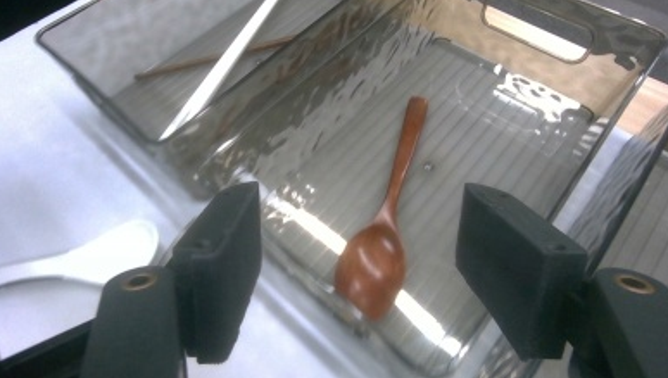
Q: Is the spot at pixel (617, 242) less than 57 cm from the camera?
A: Yes
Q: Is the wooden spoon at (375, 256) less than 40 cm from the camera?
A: Yes
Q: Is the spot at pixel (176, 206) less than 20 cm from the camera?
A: No
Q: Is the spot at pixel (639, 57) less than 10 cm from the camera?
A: No
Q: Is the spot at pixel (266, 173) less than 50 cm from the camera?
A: Yes
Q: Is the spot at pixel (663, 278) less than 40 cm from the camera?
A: Yes
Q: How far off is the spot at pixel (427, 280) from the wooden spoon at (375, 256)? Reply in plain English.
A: roughly 4.1 cm
